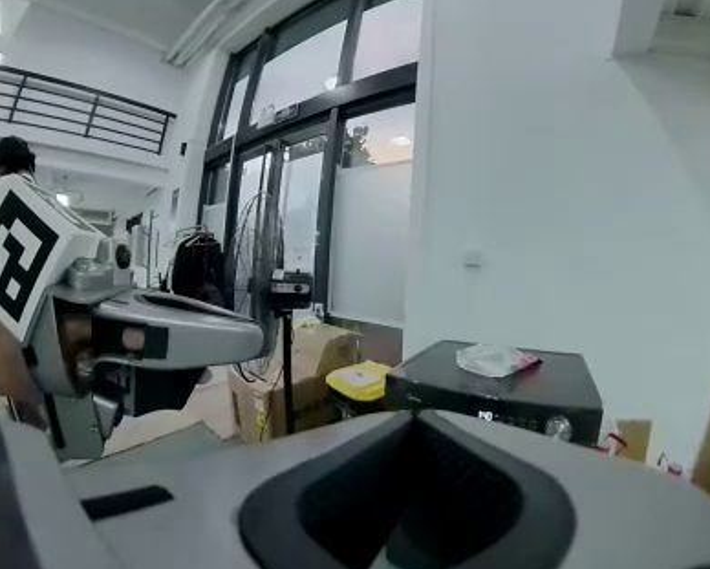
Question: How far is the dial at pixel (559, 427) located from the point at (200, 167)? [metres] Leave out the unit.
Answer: 5.03

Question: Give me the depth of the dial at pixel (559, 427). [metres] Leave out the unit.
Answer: 0.48

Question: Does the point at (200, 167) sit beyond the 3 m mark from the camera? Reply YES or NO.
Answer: YES.

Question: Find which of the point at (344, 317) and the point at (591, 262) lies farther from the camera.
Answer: point at (344, 317)

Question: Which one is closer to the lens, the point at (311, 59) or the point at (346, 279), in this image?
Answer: point at (346, 279)

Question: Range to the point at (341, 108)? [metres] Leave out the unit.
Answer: 2.30

